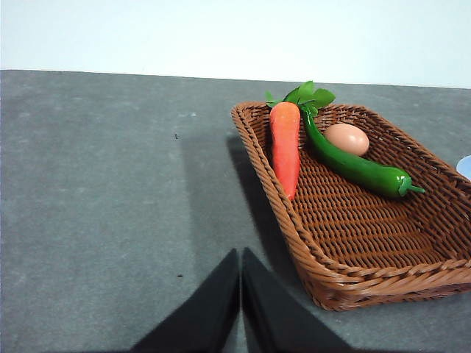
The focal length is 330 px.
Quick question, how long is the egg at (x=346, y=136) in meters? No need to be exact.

0.06

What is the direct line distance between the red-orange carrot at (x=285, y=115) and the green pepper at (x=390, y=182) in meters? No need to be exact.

0.14

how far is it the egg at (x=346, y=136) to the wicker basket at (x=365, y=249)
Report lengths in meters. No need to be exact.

0.17

